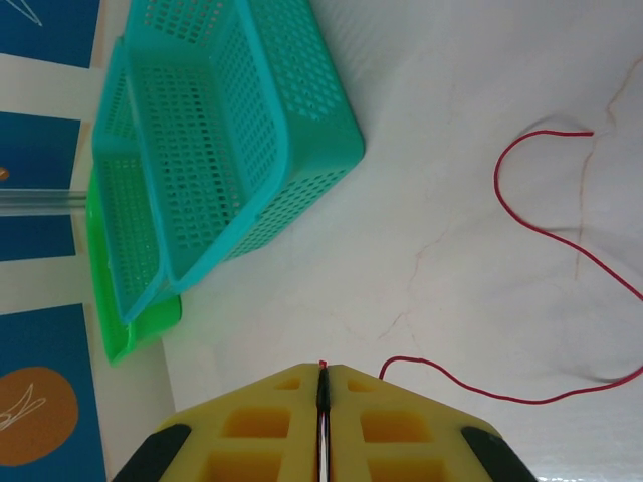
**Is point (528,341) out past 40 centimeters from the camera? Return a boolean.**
false

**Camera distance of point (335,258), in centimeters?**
roughly 36.1 centimeters

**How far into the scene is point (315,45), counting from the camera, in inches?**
roughly 12.8 inches

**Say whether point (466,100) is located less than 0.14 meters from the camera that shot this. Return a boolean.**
false

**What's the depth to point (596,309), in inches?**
roughly 7.9 inches

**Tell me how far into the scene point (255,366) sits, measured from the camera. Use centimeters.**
roughly 49.8 centimeters

